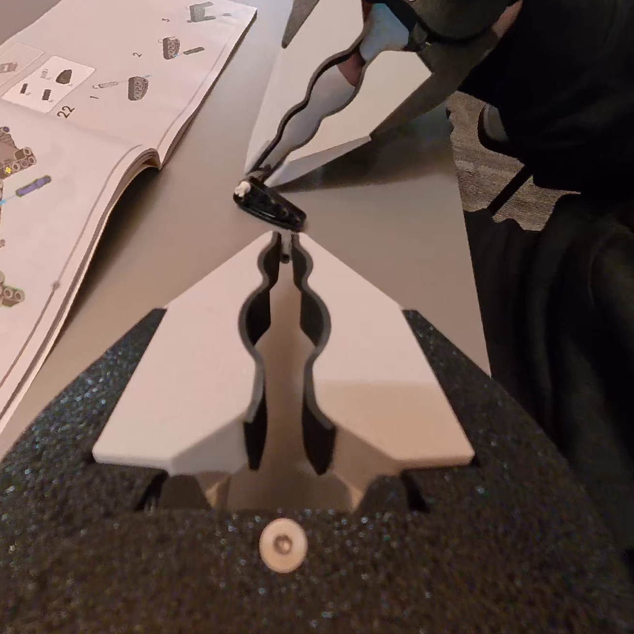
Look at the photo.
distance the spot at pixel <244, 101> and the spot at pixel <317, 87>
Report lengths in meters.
approximately 0.059 meters
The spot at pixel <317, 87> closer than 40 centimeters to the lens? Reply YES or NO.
YES
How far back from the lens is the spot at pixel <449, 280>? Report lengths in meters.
approximately 0.218 meters
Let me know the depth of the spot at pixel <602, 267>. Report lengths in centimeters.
approximately 23.5 centimeters
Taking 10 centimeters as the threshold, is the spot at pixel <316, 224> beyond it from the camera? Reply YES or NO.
YES
